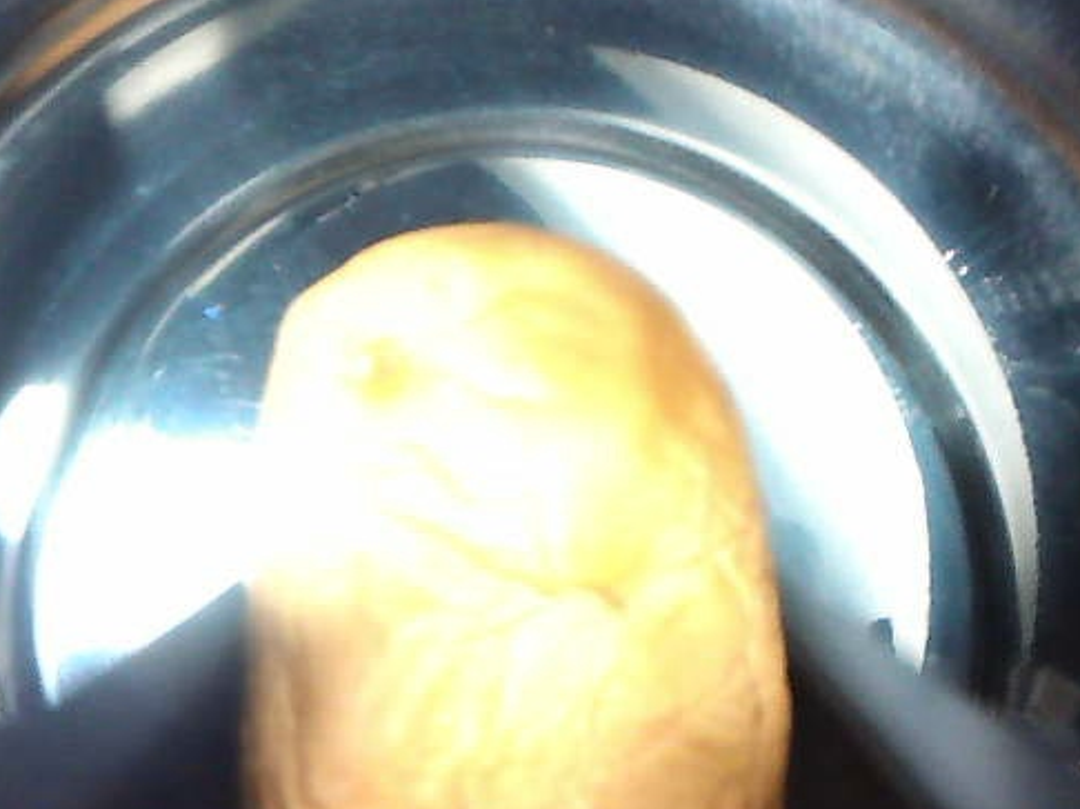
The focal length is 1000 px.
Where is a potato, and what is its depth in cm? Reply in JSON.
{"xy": [518, 665], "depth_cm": 7.9}
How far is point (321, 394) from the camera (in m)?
0.093
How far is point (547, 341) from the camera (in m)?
0.090
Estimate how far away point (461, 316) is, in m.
0.092
